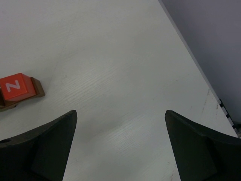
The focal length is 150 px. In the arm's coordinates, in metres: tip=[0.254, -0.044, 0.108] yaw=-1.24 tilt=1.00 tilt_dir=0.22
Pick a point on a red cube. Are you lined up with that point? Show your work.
Red cube: pixel (14, 86)
Going straight down, the gripper lands at: (111, 110)
Error right in the picture ≈ -0.131 m
Error up in the picture ≈ 0.030 m
Picture right, in the arm's axes = (cos(yaw), sin(yaw)) = (cos(-1.24), sin(-1.24)) = (0.325, -0.946)
Picture up, in the arm's axes = (-sin(yaw), cos(yaw)) = (0.946, 0.325)
Move = error right × picture right + error up × picture up = -0.131 × (0.325, -0.946) + 0.030 × (0.946, 0.325) = (-0.014, 0.134) m
Goal = tip + move = (0.254, -0.044) + (-0.014, 0.134) = (0.240, 0.090) m
Length of the move = √((-0.014)² + 0.134²) = 0.135 m
Lined up (within 0.02 m)? 0.135 ≥ 0.02, so no
